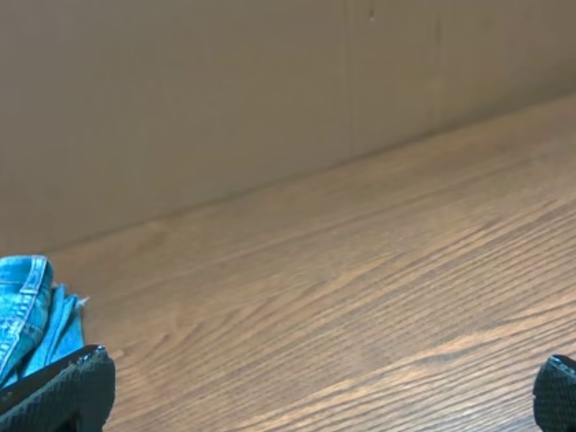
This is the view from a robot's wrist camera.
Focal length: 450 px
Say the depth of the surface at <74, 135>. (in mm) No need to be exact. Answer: Looking through the camera, the surface at <74, 135> is about 533 mm away.
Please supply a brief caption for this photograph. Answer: Blue fabric on a wood-grain surface
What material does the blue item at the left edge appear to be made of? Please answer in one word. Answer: Denim
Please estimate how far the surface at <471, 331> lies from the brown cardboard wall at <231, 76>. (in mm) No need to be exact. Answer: In the real scene, the surface at <471, 331> and the brown cardboard wall at <231, 76> are separated by 388 mm, point to point.
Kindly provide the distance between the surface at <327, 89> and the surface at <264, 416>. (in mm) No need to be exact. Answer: The real-world distance between the surface at <327, 89> and the surface at <264, 416> is approximately 412 mm.
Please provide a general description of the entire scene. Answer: A brown surface with a wood-grain pattern extends across the view and meets a plain brown vertical panel at the back. A bundle of blue fabric lies at the left edge. Dark gripper tips are visible in the two lower corners.
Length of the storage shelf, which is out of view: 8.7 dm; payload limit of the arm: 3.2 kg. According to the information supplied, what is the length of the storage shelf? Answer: 8.7 dm
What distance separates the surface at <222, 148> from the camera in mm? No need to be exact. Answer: The image puts the surface at <222, 148> at a depth of 587 mm.
